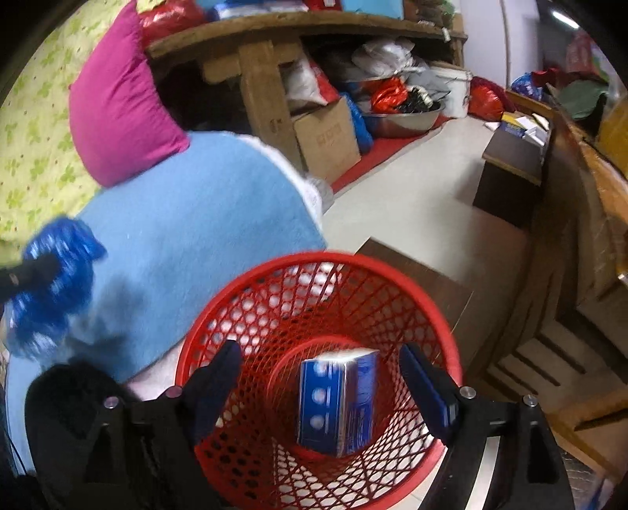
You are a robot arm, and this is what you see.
the point at (152,234) z distance from camera - 224 mm
camera depth of the point at (196,384) - 76 mm
the point at (287,272) distance from lens - 242 mm
the point at (522,244) to the point at (414,444) depth separation - 413 mm
depth to the point at (336,316) - 287 mm
the point at (428,109) distance from viewpoint - 894 mm
